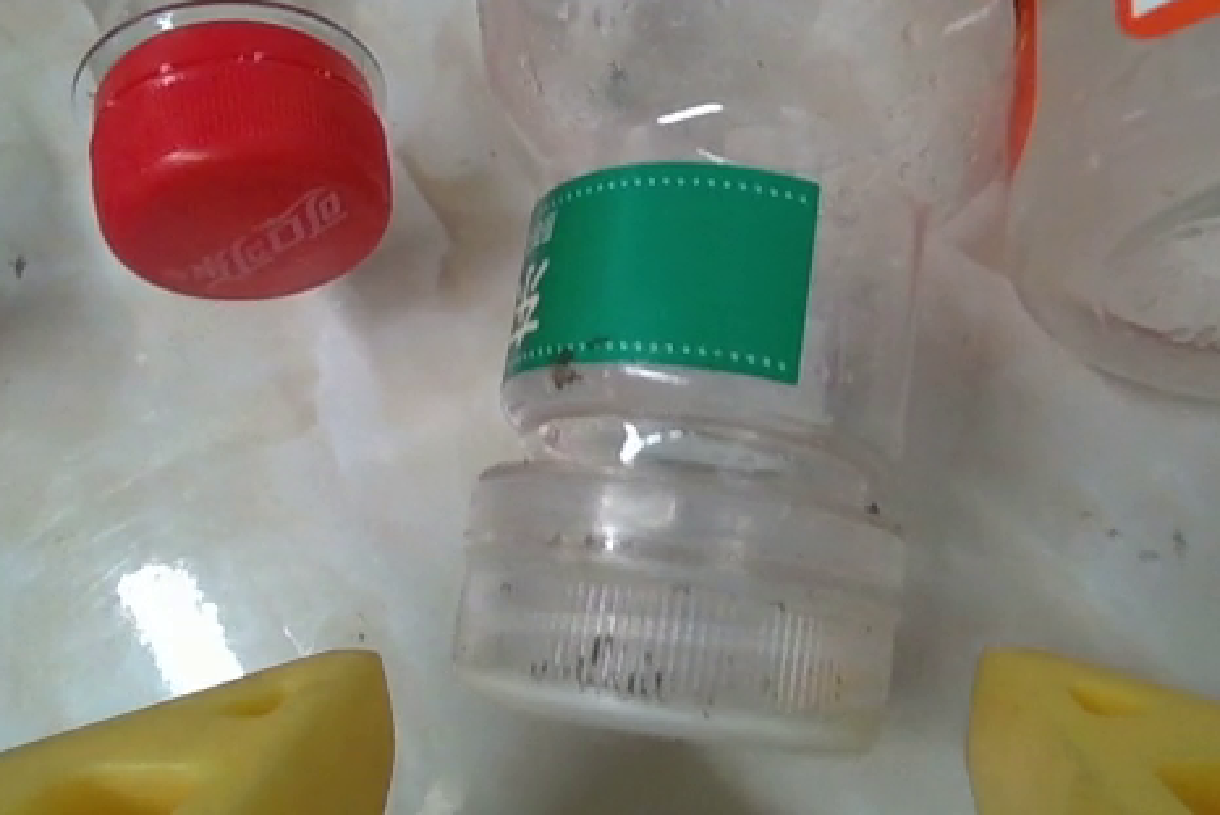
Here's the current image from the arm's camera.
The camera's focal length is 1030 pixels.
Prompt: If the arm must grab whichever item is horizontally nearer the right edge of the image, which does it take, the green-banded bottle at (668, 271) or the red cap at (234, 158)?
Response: the green-banded bottle

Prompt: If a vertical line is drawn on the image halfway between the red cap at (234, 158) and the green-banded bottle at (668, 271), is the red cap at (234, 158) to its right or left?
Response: left

